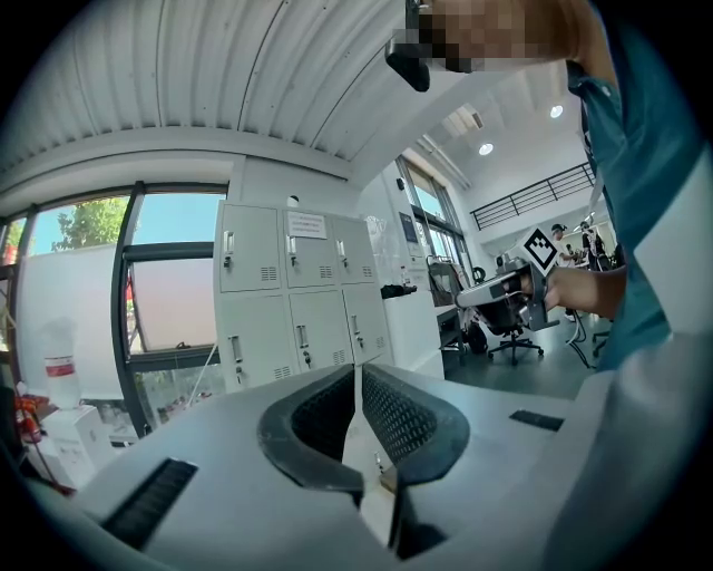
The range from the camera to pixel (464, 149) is 13.8 ft.
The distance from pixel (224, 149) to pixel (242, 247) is 4.1 ft.
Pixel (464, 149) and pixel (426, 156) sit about 6.1 ft from each other.
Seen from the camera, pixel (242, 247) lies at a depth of 2.2 ft.
